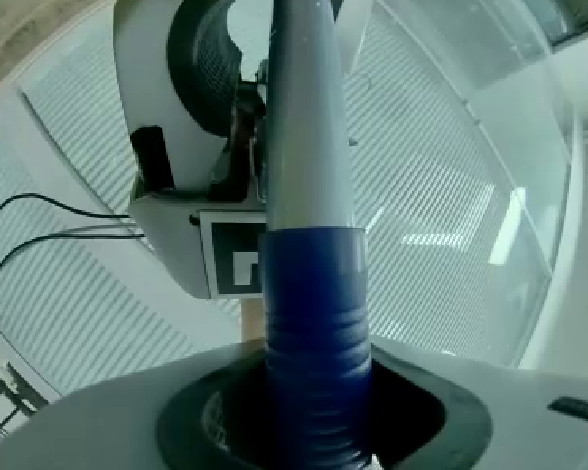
Of the spot at pixel (398,282) and the spot at pixel (504,241), the one with the larger depth is the spot at pixel (504,241).
The distance between the lens and the spot at pixel (422,219) is 73.3 centimetres.
In camera coordinates, the spot at pixel (106,272) has a depth of 53.5 centimetres.
The spot at pixel (455,317) lies at a distance from the spot at pixel (422,219) of about 42.3 centimetres.
In camera coordinates, the spot at pixel (455,317) has a depth of 78.3 centimetres.
The estimated distance from the spot at pixel (504,241) to the spot at pixel (365,78) is 93.4 centimetres.
